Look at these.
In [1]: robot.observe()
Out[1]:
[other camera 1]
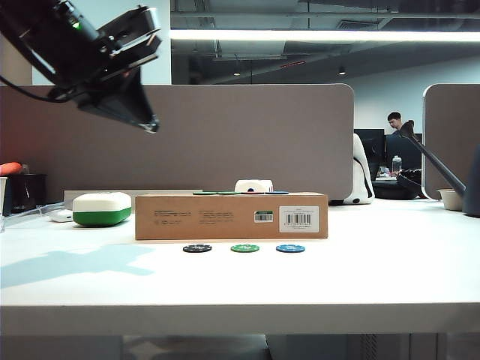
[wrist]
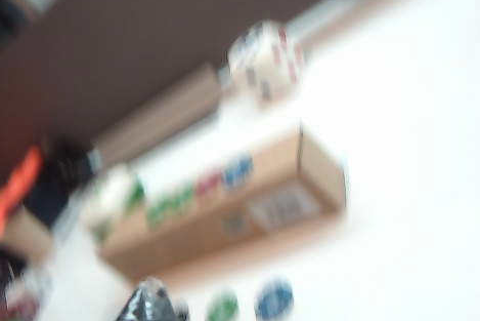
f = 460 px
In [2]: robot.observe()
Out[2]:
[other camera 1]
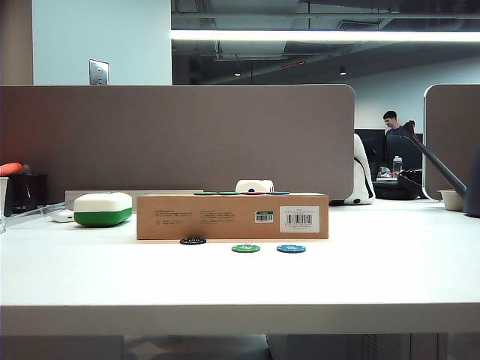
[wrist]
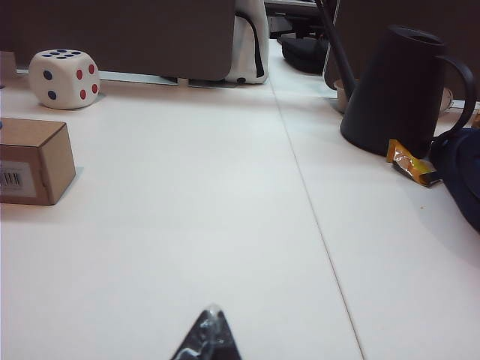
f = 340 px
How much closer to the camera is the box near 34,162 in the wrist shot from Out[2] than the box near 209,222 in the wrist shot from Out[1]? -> 12.9 centimeters
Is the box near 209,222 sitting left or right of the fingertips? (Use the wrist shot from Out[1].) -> Right
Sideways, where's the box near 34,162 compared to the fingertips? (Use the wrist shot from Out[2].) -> Left by 19.7 centimeters
